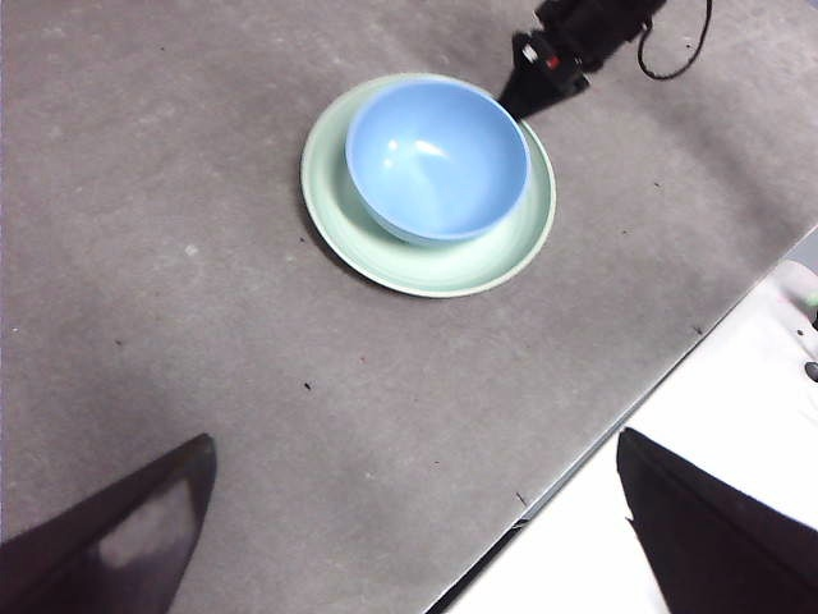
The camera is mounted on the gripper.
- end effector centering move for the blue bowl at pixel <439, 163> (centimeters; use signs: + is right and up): (1.7, 1.2)
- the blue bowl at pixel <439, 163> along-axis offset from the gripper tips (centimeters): 41.0
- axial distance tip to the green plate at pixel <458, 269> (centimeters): 33.0
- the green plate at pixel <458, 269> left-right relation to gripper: right
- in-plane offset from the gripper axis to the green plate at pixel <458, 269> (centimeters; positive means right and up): (3.0, -5.9)
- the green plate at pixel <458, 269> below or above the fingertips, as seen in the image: above
